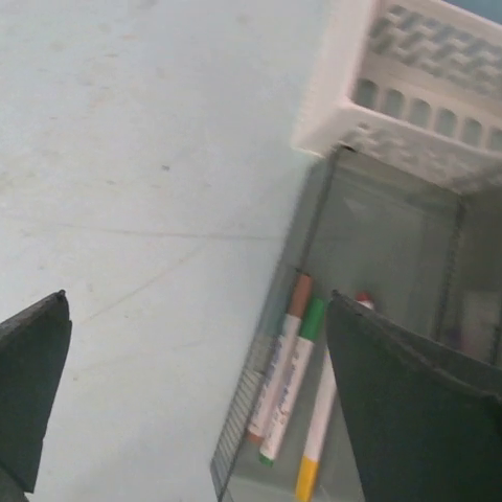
Query: If the photo were read like a map with north at the top, which of the green cap at pixel (314, 316) or the yellow cap at pixel (304, 481) would be further south?
Result: The yellow cap.
Query: Suppose a haze effect is added that grows stronger toward the top of the picture; which of the yellow cap at pixel (304, 481) or the green cap at pixel (314, 316) looks hazier?
Result: The green cap.
